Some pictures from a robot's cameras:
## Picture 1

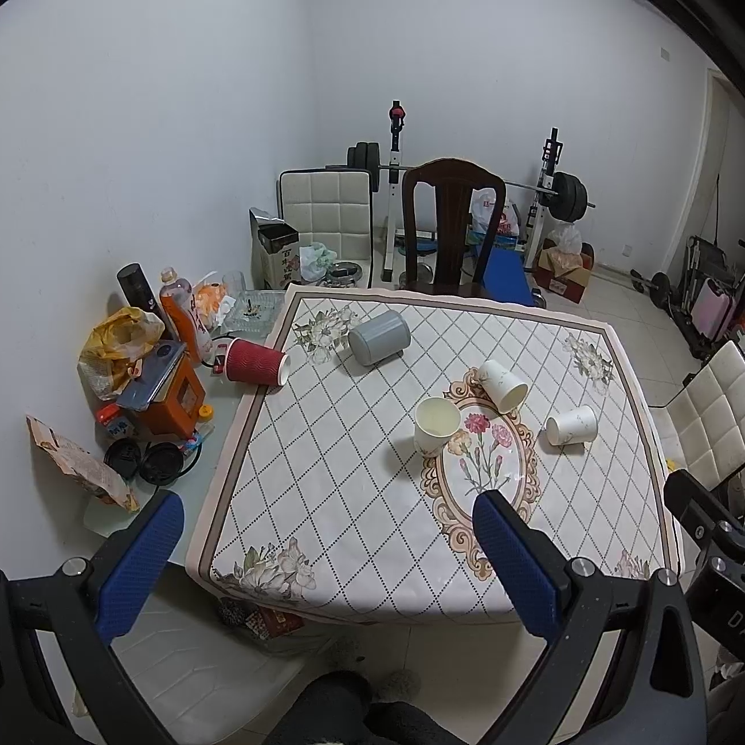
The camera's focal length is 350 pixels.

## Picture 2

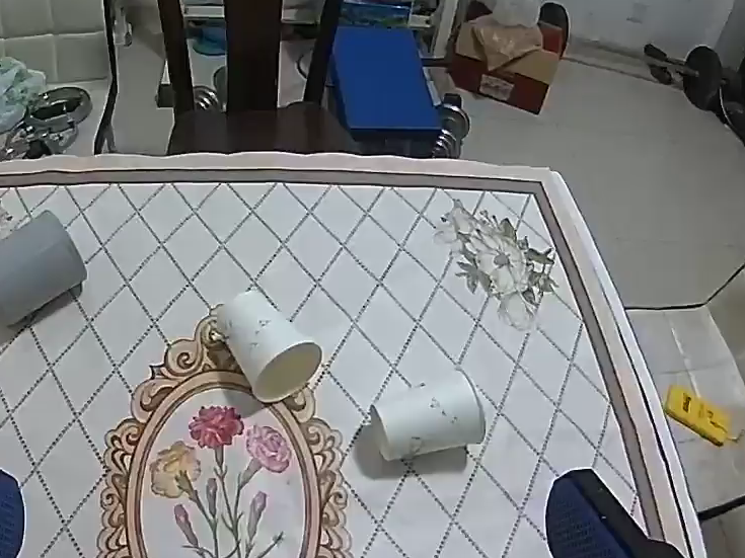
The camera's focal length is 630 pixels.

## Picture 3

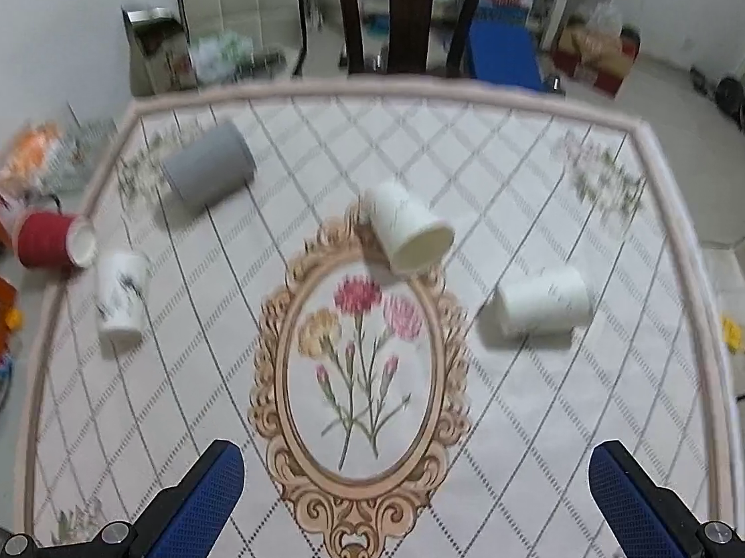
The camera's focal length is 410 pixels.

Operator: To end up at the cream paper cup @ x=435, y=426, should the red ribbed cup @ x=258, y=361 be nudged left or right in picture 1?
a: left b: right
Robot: b
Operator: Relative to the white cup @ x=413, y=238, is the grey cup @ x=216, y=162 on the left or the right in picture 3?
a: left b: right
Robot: a
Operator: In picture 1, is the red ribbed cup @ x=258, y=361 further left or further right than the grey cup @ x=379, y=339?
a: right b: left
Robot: b
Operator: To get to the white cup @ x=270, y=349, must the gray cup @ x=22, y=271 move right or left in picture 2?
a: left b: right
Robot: b
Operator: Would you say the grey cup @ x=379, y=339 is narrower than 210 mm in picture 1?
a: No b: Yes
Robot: b
